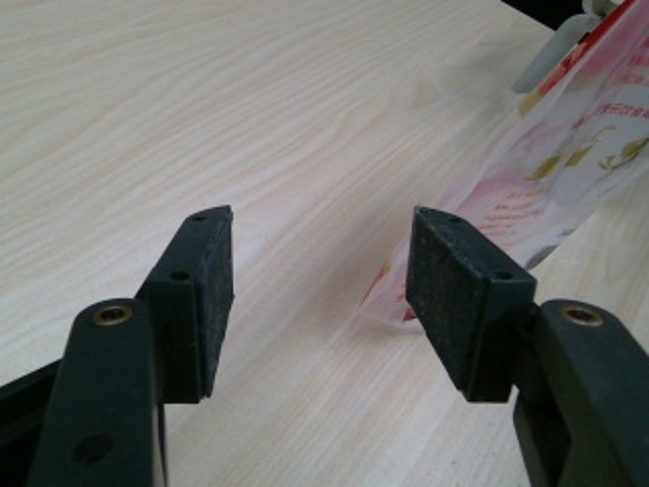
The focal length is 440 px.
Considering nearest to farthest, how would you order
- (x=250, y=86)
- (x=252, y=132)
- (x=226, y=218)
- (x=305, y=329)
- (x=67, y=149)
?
1. (x=226, y=218)
2. (x=305, y=329)
3. (x=67, y=149)
4. (x=252, y=132)
5. (x=250, y=86)

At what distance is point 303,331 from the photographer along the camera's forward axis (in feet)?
0.68

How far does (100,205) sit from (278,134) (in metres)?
0.12

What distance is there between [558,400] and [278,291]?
160 mm

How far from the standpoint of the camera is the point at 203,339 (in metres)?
0.08

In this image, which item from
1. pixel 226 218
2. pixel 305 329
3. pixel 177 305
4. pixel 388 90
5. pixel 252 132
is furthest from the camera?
pixel 388 90

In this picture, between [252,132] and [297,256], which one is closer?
[297,256]

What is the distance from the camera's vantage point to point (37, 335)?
0.17 m

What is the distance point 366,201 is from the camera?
0.894 ft

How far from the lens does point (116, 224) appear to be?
0.694 ft

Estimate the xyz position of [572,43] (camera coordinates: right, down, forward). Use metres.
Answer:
(0.173, -0.140, 0.319)

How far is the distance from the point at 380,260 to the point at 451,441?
0.10m

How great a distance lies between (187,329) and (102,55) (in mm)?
281

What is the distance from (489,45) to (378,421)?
0.41 m

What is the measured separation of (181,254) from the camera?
8.4 cm

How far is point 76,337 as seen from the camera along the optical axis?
0.208ft

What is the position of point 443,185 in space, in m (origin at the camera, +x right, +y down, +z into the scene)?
(0.079, -0.039, 0.303)

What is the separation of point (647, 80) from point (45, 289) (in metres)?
0.22

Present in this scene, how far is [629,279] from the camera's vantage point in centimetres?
29.9

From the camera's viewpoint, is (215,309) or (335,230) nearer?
(215,309)

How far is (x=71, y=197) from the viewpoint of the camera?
213mm

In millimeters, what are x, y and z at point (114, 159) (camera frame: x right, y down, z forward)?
(-117, -47, 235)

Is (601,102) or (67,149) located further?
(67,149)
